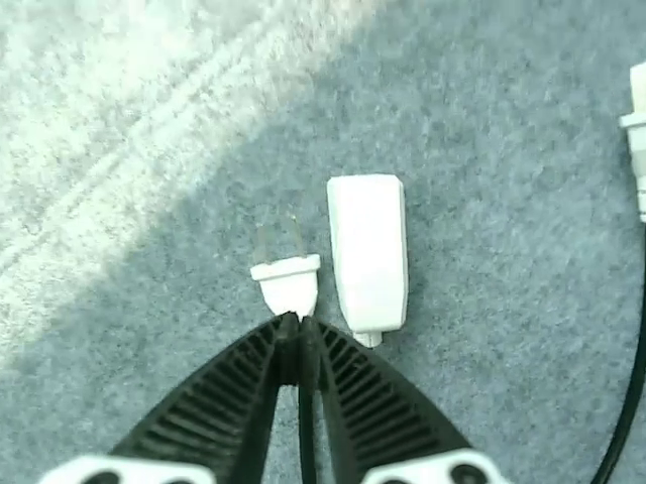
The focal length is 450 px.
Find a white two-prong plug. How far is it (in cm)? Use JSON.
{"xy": [288, 281], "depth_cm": 16.7}
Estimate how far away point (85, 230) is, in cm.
16.4
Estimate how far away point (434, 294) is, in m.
0.178
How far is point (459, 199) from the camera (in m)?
0.173
